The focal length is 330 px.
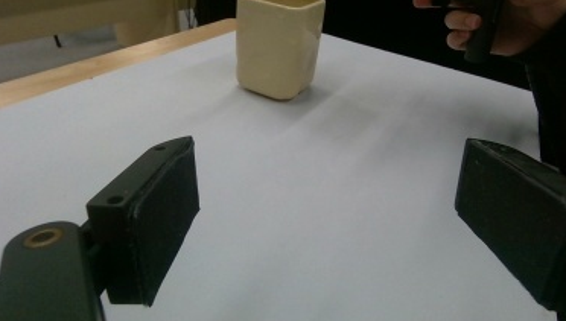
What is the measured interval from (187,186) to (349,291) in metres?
0.165

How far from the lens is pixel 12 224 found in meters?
0.233

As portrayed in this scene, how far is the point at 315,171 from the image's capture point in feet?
1.006

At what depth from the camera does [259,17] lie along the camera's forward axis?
348 millimetres

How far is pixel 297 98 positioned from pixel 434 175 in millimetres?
186

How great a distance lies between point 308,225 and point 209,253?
76mm

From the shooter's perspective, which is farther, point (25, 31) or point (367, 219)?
point (25, 31)

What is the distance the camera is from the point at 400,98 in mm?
437

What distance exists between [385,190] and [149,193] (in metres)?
0.256

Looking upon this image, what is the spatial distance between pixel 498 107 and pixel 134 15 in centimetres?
175.1

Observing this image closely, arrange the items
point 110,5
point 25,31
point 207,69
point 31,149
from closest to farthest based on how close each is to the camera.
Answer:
point 31,149, point 207,69, point 25,31, point 110,5

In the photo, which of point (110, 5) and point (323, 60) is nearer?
point (323, 60)

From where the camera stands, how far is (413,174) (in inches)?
12.46

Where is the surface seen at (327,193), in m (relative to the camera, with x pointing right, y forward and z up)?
(0.039, 0.285, -0.029)

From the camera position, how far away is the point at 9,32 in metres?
1.323

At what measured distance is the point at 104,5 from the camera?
60.84 inches

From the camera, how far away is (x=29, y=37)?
138.8 cm

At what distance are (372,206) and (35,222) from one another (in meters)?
0.251

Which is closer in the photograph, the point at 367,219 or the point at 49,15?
the point at 367,219

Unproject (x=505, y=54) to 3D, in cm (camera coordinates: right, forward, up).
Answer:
(24.6, 35.0, 11.7)

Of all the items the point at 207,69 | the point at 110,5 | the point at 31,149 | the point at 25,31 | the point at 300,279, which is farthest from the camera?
the point at 110,5

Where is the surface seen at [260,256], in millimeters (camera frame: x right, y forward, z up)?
(-15, 231, -66)

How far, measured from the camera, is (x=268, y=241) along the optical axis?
24.2 centimetres
